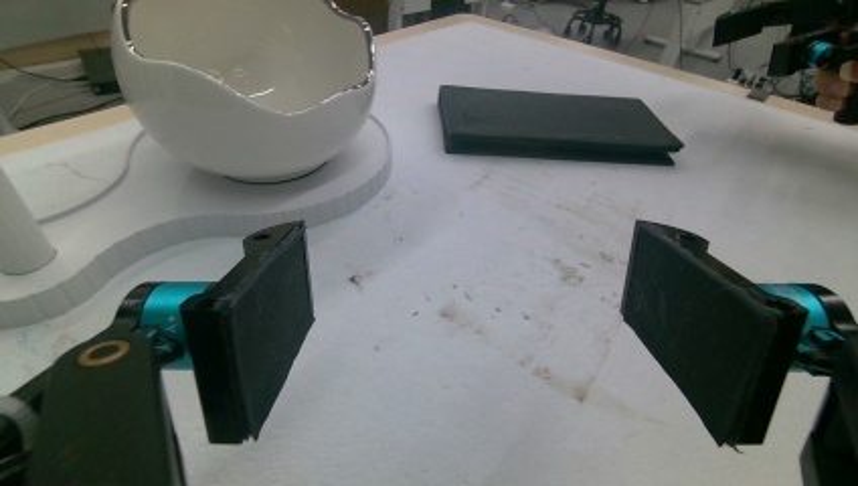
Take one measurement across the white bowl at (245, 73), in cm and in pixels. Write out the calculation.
Actual size ≈ 12.5 cm
Edge pixels: (122, 91), (373, 91)
Size in the image = 373 - 122 = 251 px
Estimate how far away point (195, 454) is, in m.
0.148
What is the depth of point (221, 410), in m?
0.072
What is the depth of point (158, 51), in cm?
24.0
